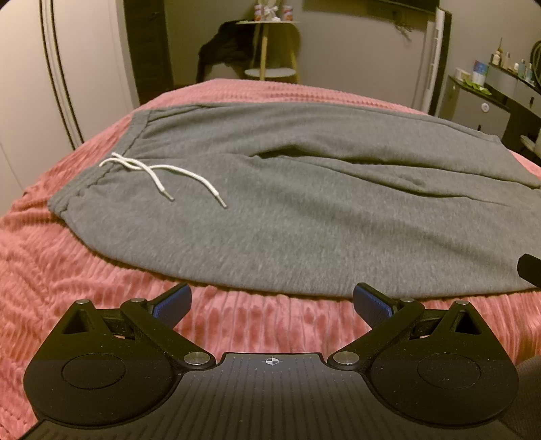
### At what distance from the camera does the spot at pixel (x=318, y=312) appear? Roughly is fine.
Approx. 21 centimeters

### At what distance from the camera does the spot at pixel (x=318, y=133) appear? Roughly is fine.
Approx. 35 centimeters

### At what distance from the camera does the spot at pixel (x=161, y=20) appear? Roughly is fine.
Approx. 166 centimeters

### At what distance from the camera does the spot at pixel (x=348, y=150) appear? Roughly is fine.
Approx. 33 centimeters

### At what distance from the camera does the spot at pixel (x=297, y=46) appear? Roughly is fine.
Approx. 158 centimeters

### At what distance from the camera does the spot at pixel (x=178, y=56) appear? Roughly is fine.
Approx. 193 centimeters

